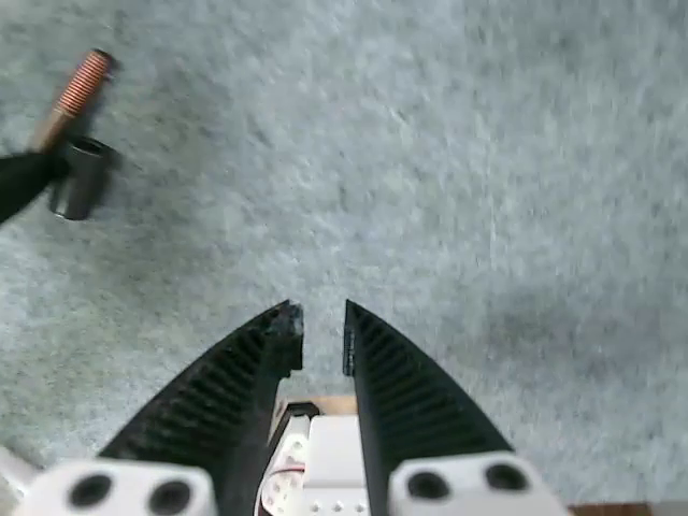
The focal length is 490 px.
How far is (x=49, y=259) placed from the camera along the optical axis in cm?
24.3

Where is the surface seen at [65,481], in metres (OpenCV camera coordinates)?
(-0.041, 0.034, 0.072)

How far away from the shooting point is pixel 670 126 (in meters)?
0.201

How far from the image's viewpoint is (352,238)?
22.8cm

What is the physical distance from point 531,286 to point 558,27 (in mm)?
111

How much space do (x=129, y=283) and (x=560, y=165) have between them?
20.9 centimetres

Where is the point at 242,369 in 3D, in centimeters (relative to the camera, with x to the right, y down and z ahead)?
(-2.1, 2.6, 10.7)

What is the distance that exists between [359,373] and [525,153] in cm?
14.2

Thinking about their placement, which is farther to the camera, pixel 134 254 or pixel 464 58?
pixel 134 254

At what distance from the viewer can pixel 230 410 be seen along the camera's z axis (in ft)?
0.308

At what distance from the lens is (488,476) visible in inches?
3.04

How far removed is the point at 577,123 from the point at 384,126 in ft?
0.262

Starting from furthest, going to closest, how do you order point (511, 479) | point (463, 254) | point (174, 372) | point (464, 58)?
point (174, 372) > point (463, 254) > point (464, 58) > point (511, 479)

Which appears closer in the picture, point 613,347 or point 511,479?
point 511,479

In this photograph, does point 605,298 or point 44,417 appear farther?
point 44,417

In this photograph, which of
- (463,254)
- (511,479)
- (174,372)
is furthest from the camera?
(174,372)

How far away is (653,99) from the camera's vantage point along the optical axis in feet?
0.650

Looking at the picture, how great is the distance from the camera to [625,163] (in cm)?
20.8

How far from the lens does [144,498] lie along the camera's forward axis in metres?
0.070

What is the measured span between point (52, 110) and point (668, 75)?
0.259m

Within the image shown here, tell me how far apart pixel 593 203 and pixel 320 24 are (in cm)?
13.9

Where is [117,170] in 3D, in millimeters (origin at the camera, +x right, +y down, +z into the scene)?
(-101, -36, 223)

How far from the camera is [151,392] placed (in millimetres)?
268
